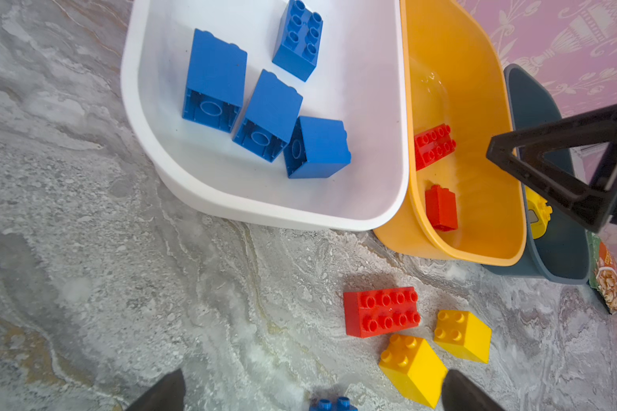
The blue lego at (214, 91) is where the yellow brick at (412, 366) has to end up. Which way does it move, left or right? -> Left.
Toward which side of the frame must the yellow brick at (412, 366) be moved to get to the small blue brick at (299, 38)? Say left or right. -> Left.
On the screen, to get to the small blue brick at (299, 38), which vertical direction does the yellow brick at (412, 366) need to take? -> Up.
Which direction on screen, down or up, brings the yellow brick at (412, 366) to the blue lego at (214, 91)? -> Up.
